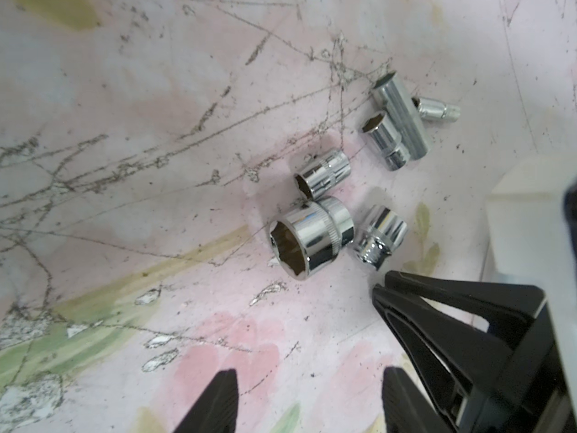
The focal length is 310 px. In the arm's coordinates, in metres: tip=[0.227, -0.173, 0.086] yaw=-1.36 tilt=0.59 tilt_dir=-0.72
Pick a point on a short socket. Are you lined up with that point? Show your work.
Short socket: pixel (381, 236)
Going straight down, the gripper lands at: (243, 301)
Error right in the image ~ 0.078 m
Error up in the image ~ 0.027 m
Image right, in the arm's axes = (cos(yaw), sin(yaw)) = (cos(-1.36), sin(-1.36)) = (0.209, -0.978)
Image up, in the arm's axes = (-sin(yaw), cos(yaw)) = (0.978, 0.209)
Move = error right * image right + error up * image up = 0.078 * (0.209, -0.978) + 0.027 * (0.978, 0.209) = (0.043, -0.071) m
Target = tip + move = (0.227, -0.173) + (0.043, -0.071) = (0.270, -0.244) m
Distance to move = sqrt(0.043**2 + (-0.071)**2) = 0.083 m
Lined up (within 0.02 m)? 0.083 >= 0.02, so no
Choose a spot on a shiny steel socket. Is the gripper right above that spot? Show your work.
Shiny steel socket: pixel (311, 232)
Going straight down, the gripper lands at: (243, 301)
Error right in the image ~ 0.022 m
Error up in the image ~ 0.037 m
Image right, in the arm's axes = (cos(yaw), sin(yaw)) = (cos(-1.36), sin(-1.36)) = (0.209, -0.978)
Image up, in the arm's axes = (-sin(yaw), cos(yaw)) = (0.978, 0.209)
Move = error right * image right + error up * image up = 0.022 * (0.209, -0.978) + 0.037 * (0.978, 0.209) = (0.041, -0.014) m
Target = tip + move = (0.227, -0.173) + (0.041, -0.014) = (0.268, -0.187) m
Distance to move = sqrt(0.041**2 + (-0.014)**2) = 0.043 m
Lined up (within 0.02 m)? 0.043 >= 0.02, so no
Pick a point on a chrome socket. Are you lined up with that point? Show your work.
Chrome socket: pixel (390, 93)
Going straight down, the gripper lands at: (243, 301)
Error right in the image ~ 0.077 m
Error up in the image ~ 0.101 m
Image right, in the arm's axes = (cos(yaw), sin(yaw)) = (cos(-1.36), sin(-1.36)) = (0.209, -0.978)
Image up, in the arm's axes = (-sin(yaw), cos(yaw)) = (0.978, 0.209)
Move = error right * image right + error up * image up = 0.077 * (0.209, -0.978) + 0.101 * (0.978, 0.209) = (0.115, -0.054) m
Target = tip + move = (0.227, -0.173) + (0.115, -0.054) = (0.342, -0.227) m
Distance to move = sqrt(0.115**2 + (-0.054)**2) = 0.127 m
Lined up (within 0.02 m)? 0.127 >= 0.02, so no
